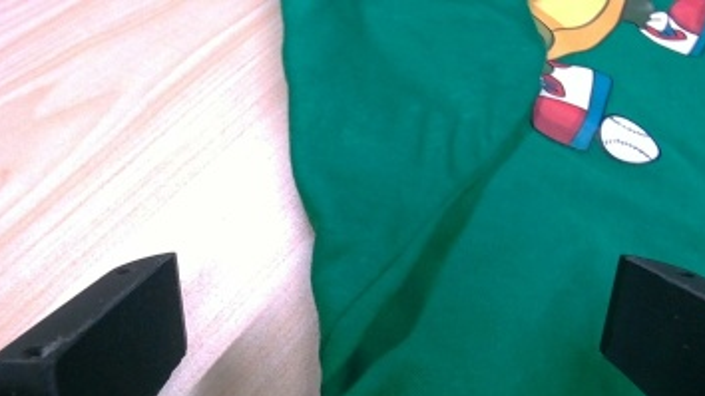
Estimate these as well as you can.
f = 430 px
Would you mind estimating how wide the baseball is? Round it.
2 centimeters.

